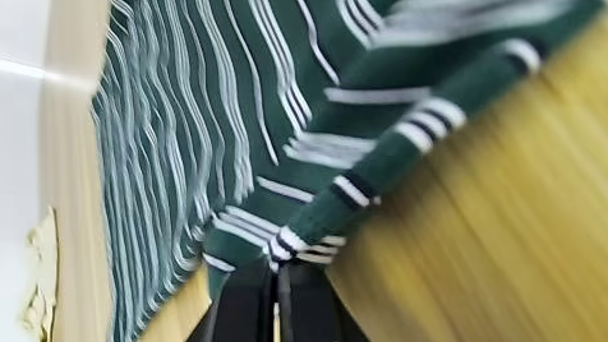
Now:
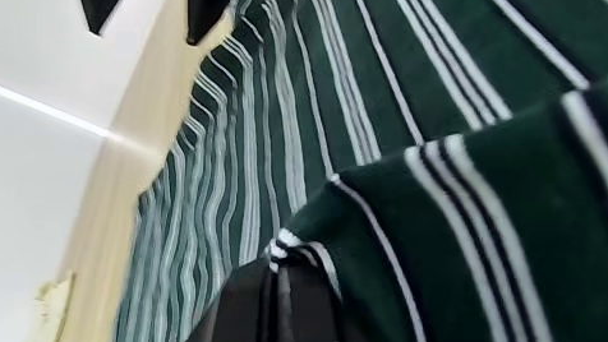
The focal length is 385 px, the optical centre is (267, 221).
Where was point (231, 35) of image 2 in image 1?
out of view
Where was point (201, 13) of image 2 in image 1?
out of view
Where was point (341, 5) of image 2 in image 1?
out of view
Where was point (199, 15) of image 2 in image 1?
out of view
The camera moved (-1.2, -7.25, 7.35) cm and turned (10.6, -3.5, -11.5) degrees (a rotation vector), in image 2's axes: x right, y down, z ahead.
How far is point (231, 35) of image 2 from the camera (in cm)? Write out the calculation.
Same point in image 1: out of view, so can't triangulate
Depth: about 27.4 cm
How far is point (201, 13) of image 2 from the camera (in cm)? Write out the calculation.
Same point in image 1: out of view, so can't triangulate
Depth: about 16.5 cm
